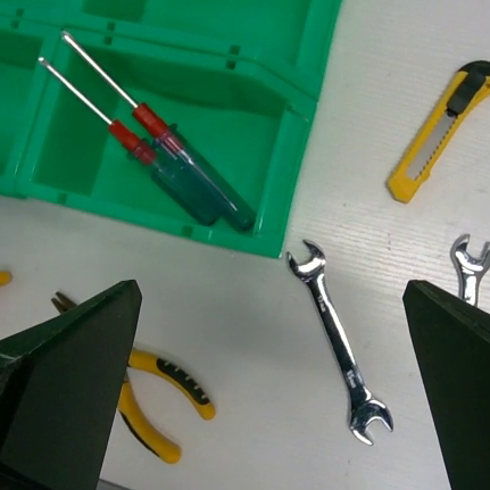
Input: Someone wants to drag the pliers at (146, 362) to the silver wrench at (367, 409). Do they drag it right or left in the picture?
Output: Right
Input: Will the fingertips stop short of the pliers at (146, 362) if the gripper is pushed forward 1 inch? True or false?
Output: True
